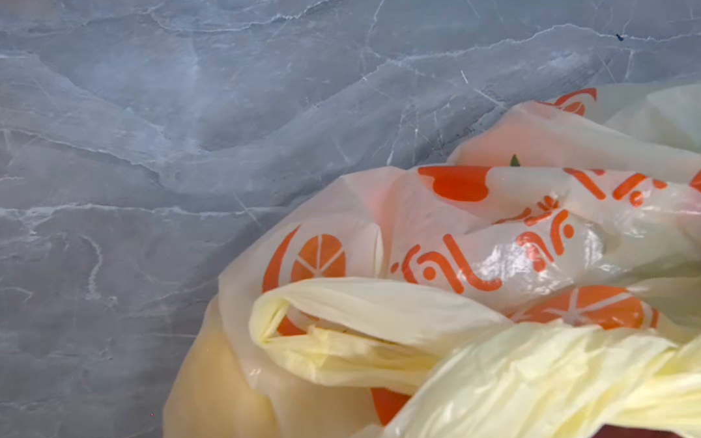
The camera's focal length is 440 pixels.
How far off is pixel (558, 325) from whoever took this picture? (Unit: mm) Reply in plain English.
Pixel (558, 325) is at a depth of 98 millimeters.
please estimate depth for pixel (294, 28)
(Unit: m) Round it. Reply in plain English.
The estimated depth of pixel (294, 28) from the camera is 0.35 meters.
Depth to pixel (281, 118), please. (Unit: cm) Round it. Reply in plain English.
The estimated depth of pixel (281, 118) from the camera is 31 centimeters.
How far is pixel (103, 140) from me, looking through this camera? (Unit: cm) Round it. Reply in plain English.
The depth of pixel (103, 140) is 32 centimeters.
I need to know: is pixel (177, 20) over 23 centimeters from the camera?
yes
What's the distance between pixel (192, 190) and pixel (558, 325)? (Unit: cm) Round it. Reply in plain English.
The real-world distance between pixel (192, 190) and pixel (558, 325) is approximately 25 centimeters.
